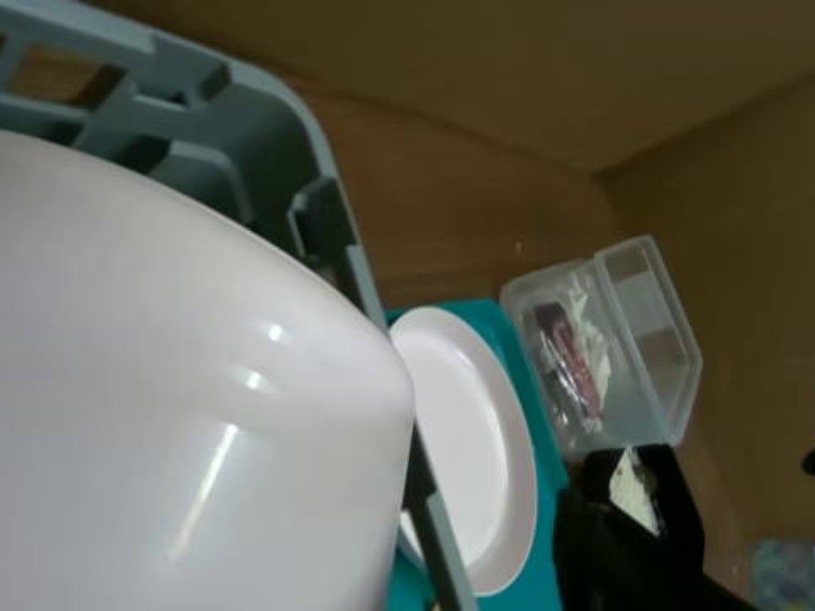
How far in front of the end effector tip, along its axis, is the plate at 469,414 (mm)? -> 266
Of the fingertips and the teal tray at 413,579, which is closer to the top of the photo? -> the fingertips
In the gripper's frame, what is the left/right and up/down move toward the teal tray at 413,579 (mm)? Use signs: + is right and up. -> 5, -206
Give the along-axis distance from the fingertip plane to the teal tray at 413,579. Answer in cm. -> 14.3
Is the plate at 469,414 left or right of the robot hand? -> right
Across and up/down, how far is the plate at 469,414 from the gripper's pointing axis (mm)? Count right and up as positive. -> 48, -183
